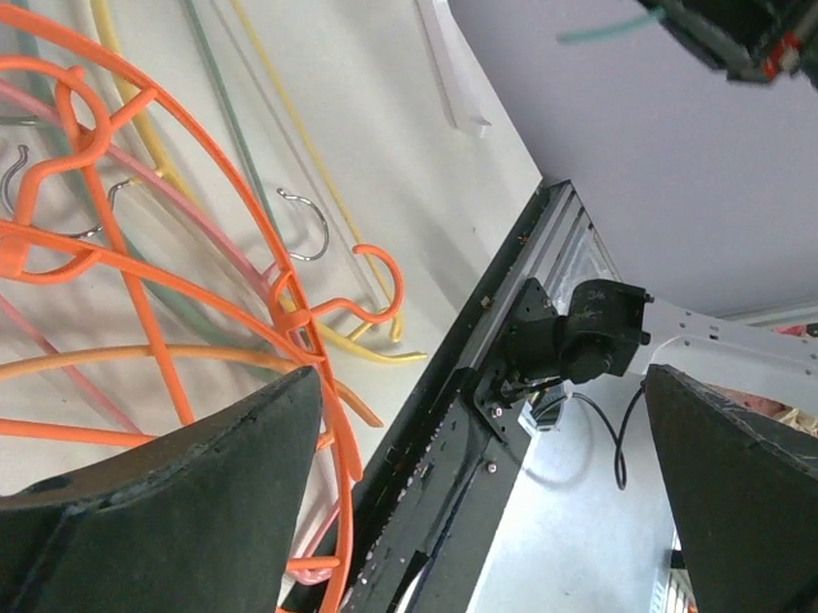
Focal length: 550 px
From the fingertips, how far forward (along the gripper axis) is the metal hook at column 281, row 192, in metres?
That'd be 0.238 m.
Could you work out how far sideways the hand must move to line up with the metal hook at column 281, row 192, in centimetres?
14.9 cm left, more or less.
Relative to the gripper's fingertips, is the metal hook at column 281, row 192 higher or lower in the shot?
In the shot, the metal hook at column 281, row 192 appears higher than the gripper's fingertips.
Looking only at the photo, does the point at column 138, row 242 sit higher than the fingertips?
Yes.
